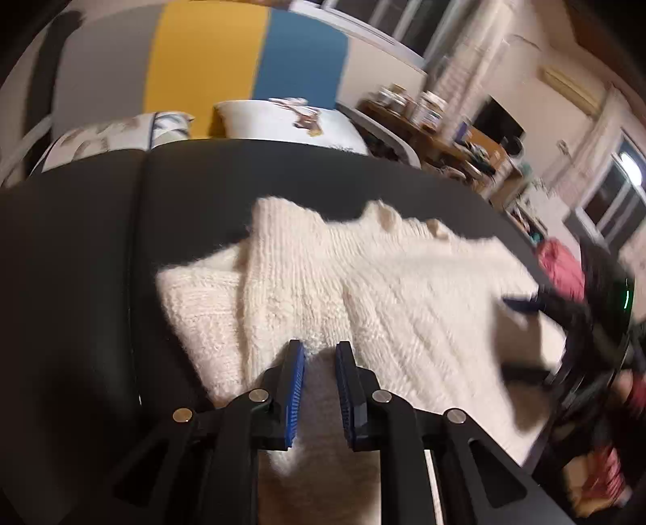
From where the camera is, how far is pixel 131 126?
15.91 inches

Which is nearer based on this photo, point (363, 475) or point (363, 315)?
point (363, 475)

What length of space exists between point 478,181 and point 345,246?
1.956 meters

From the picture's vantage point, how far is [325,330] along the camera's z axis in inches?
5.18

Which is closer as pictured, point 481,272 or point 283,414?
point 283,414

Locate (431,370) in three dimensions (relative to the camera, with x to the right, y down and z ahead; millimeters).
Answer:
(68, 53, 131)

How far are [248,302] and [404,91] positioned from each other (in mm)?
1614

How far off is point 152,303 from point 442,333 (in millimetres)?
194

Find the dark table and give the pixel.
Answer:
(80, 262)

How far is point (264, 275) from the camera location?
0.139 metres

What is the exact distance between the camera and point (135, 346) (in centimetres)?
11.4

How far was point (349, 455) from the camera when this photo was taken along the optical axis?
91mm

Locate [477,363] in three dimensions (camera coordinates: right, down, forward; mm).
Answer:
(117, 60, 149)

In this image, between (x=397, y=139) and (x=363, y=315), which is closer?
(x=363, y=315)

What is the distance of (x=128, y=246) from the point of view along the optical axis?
15.1 centimetres

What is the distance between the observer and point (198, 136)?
2.236ft

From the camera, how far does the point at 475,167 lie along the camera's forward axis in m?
1.334

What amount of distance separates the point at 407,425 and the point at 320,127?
2.743 ft
